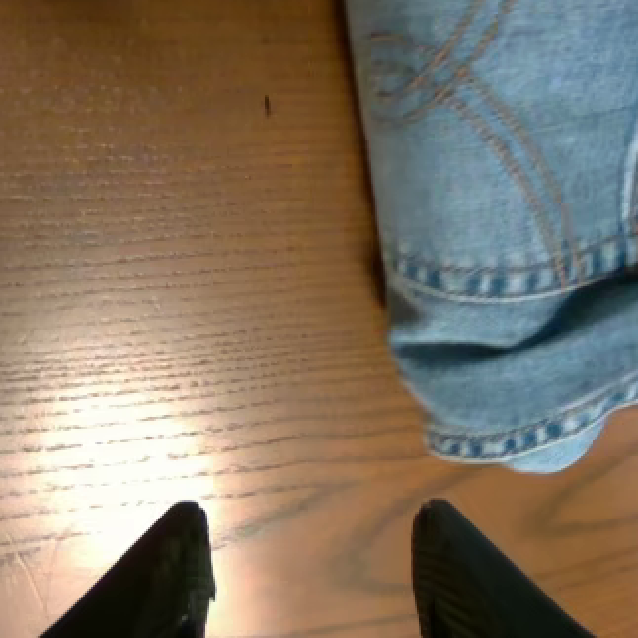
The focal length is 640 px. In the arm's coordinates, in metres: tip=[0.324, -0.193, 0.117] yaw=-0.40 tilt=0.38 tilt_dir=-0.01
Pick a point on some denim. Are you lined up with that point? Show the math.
Denim: pixel (587, 78)
Going straight down, the gripper lands at: (176, 297)
Offset right in the picture ≈ 0.113 m
Offset up in the picture ≈ 0.069 m
Picture right, in the arm's axes = (cos(yaw), sin(yaw)) = (cos(-0.40), sin(-0.40)) = (0.921, -0.389)
Picture up, in the arm's axes = (-sin(yaw), cos(yaw)) = (0.389, 0.921)
Move = offset right × picture right + offset up × picture up = 0.113 × (0.921, -0.389) + 0.069 × (0.389, 0.921) = (0.131, 0.020) m
Target = tip + move = (0.324, -0.193) + (0.131, 0.020) = (0.455, -0.173) m
Distance to move = √(0.131² + 0.020²) = 0.133 m
Lined up (within 0.02 m)? 0.133 ≥ 0.02, so no
